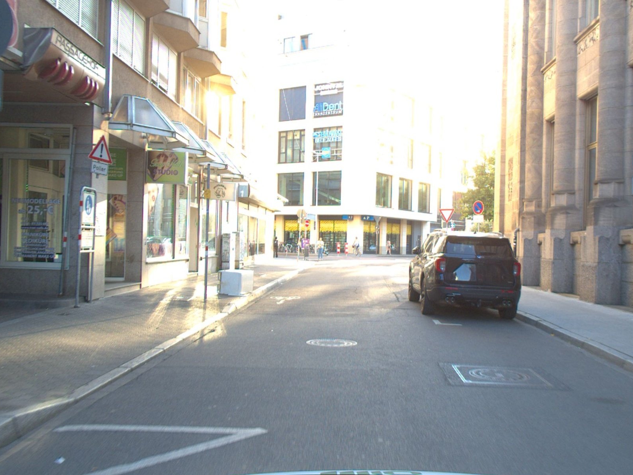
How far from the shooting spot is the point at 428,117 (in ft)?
252

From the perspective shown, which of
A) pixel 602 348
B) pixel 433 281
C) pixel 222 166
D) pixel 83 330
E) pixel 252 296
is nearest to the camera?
pixel 602 348

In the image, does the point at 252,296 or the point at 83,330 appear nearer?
the point at 83,330

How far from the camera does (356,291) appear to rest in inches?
730

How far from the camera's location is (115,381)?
6.95 meters

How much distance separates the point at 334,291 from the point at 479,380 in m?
11.8

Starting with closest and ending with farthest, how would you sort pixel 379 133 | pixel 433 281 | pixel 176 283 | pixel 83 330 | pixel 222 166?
pixel 83 330
pixel 433 281
pixel 176 283
pixel 222 166
pixel 379 133

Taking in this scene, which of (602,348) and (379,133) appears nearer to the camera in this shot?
(602,348)

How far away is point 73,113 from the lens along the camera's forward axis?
1322cm

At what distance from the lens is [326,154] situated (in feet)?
216

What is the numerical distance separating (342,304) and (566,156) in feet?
28.2

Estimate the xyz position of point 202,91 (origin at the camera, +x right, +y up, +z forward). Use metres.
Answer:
(-3.99, 4.88, 22.45)

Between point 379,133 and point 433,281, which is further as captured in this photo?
point 379,133

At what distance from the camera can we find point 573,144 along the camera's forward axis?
18111 mm

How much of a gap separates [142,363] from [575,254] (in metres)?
14.1

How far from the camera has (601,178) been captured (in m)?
15.3

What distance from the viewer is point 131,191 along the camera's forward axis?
16.5 m

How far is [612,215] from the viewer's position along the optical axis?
15.0m

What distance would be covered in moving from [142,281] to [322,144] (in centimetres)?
5189

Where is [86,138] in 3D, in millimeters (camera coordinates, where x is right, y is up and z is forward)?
(-4655, 1908, 13105)

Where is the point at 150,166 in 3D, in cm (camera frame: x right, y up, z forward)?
(-427, 175, 1658)

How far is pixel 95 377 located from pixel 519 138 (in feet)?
62.0

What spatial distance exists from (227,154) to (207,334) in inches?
547
